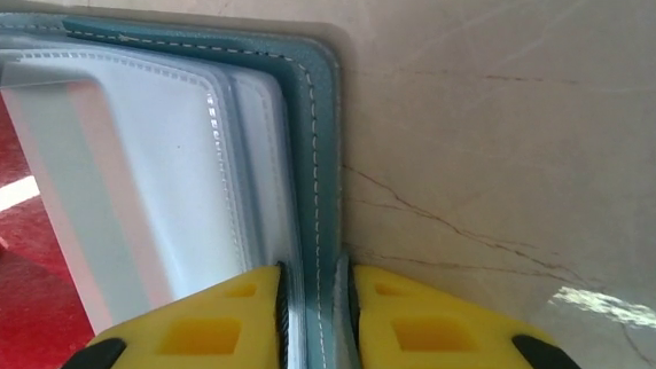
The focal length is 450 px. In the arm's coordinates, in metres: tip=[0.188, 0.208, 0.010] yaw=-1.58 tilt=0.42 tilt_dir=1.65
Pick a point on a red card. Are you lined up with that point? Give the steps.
Red card: at (5, 233)
Going straight down, the gripper lands at: (316, 289)
Offset right in the image ≈ -0.071 m
Offset up in the image ≈ 0.003 m
Image right, in the arm's axes = (cos(yaw), sin(yaw)) = (cos(-1.58), sin(-1.58)) = (-0.009, -1.000)
Image up, in the arm's axes = (-sin(yaw), cos(yaw)) = (1.000, -0.009)
Move = offset right × image right + offset up × image up = -0.071 × (-0.009, -1.000) + 0.003 × (1.000, -0.009) = (0.004, 0.071) m
Goal = tip + move = (0.188, 0.208) + (0.004, 0.071) = (0.192, 0.279) m
Length of the move = √(0.004² + 0.071²) = 0.071 m
Lined up (within 0.02 m)? 0.071 ≥ 0.02, so no
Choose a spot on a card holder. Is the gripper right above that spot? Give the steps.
Card holder: at (317, 164)
Going straight down, the gripper lands at: (316, 289)
Offset right in the image ≈ 0.000 m
Offset up in the image ≈ 0.031 m
Image right, in the arm's axes = (cos(yaw), sin(yaw)) = (cos(-1.58), sin(-1.58)) = (-0.009, -1.000)
Image up, in the arm's axes = (-sin(yaw), cos(yaw)) = (1.000, -0.009)
Move = offset right × image right + offset up × image up = 0.000 × (-0.009, -1.000) + 0.031 × (1.000, -0.009) = (0.031, 0.000) m
Goal = tip + move = (0.188, 0.208) + (0.031, 0.000) = (0.219, 0.208) m
Length of the move = √(0.031² + 0.000²) = 0.031 m
Lined up (within 0.02 m)? 0.031 ≥ 0.02, so no
